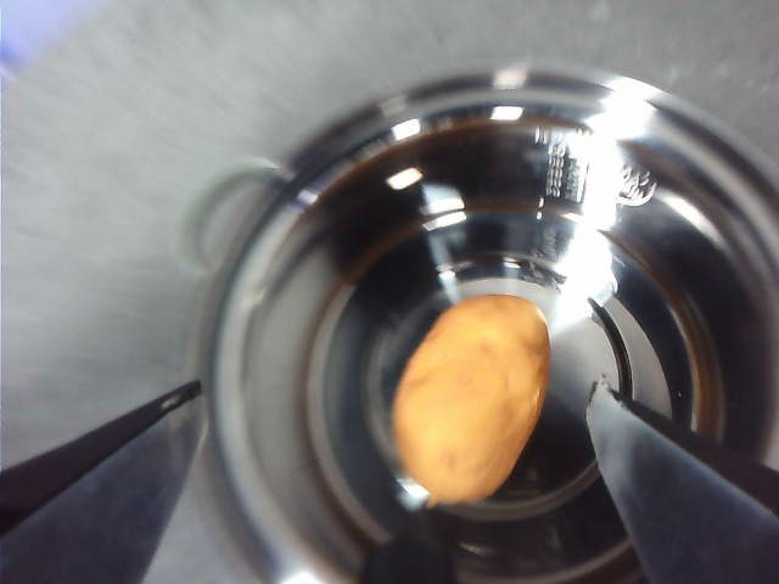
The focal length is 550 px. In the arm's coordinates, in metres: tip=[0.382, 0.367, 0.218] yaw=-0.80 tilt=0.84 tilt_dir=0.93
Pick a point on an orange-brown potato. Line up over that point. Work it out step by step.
Orange-brown potato: at (471, 394)
Where the gripper would land: (435, 460)
Offset right in the picture ≈ 0.016 m
Offset up in the picture ≈ 0.024 m
Picture right, in the arm's axes = (cos(yaw), sin(yaw)) = (cos(-0.80), sin(-0.80)) = (0.697, -0.717)
Picture up, in the arm's axes = (-sin(yaw), cos(yaw)) = (0.717, 0.697)
Move = offset right × picture right + offset up × picture up = 0.016 × (0.697, -0.717) + 0.024 × (0.717, 0.697) = (0.028, 0.005) m
New position = tip + move = (0.382, 0.367) + (0.028, 0.005) = (0.410, 0.372) m
Distance to move = √(0.028² + 0.005²) = 0.028 m
Lined up before moving (within 0.02 m)? 0.028 ≥ 0.02, so no
